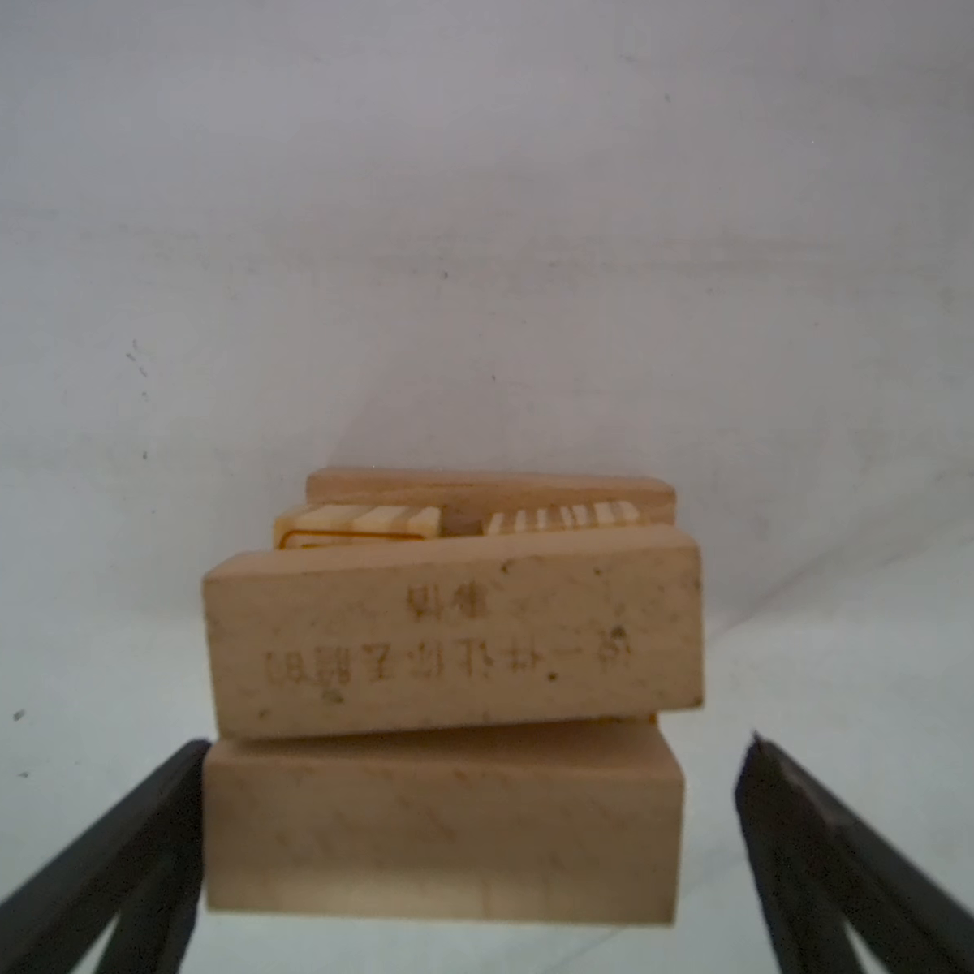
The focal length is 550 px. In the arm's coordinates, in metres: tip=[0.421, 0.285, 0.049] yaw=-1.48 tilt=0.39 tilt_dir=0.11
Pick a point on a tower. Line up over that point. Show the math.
Tower: at (448, 643)
Spot straight below the gripper: (470, 772)
Gap right in the picture ≈ -0.003 m
Gap up in the picture ≈ 0.025 m
Picture right, in the arm's axes = (cos(yaw), sin(yaw)) = (cos(-1.48), sin(-1.48)) = (0.091, -0.996)
Picture up, in the arm's axes = (-sin(yaw), cos(yaw)) = (0.996, 0.091)
Move = gap right × picture right + gap up × picture up = -0.003 × (0.091, -0.996) + 0.025 × (0.996, 0.091) = (0.025, 0.005) m
New position = tip + move = (0.421, 0.285) + (0.025, 0.005) = (0.446, 0.290) m
Length of the move = √(0.025² + 0.005²) = 0.025 m
Already lined up (within 0.02 m)? 0.025 ≥ 0.02, so no
